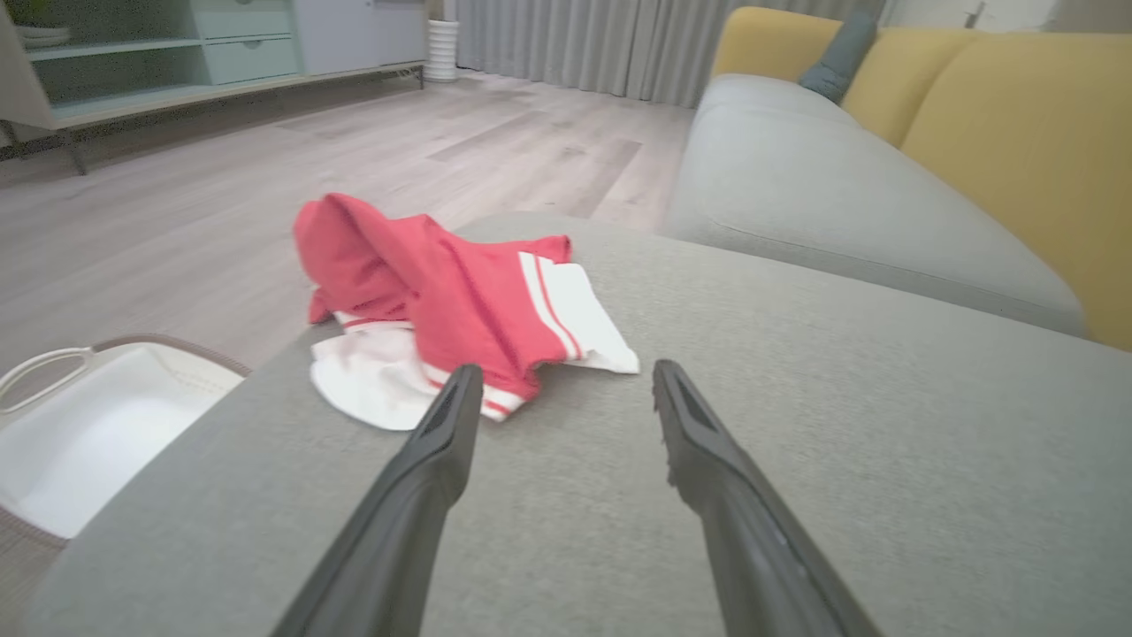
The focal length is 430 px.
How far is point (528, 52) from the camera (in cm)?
342.5
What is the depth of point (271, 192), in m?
1.295
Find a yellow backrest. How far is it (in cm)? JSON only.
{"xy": [1020, 134], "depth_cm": 80.2}
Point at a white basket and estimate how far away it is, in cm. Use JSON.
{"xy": [95, 425], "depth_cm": 50.9}
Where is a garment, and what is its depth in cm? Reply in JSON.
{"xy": [442, 302], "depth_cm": 22.0}
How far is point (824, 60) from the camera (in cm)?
201.5
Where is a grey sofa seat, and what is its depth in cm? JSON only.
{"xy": [799, 193], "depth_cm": 64.2}
